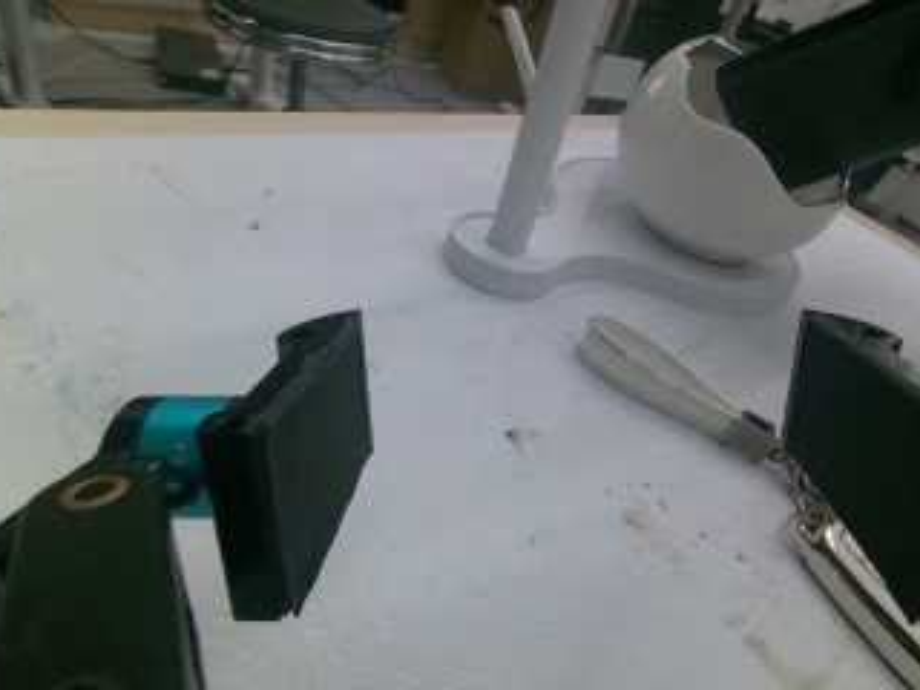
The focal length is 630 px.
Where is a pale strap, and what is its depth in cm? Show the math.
Location: (648, 369)
Endpoints: (584, 332), (766, 453)
Apparent size = √((766 − 584)² + (453 − 332)²) = 219 px
True size ≈ 8.7 cm
Distance from the camera = focal length × true size / apparent size = 630 × 8.7 / 219 = 25.0 cm
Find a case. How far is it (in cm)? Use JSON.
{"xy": [700, 188], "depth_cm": 31.9}
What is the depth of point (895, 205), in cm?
319.3
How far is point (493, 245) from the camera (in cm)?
30.2
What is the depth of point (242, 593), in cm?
7.3
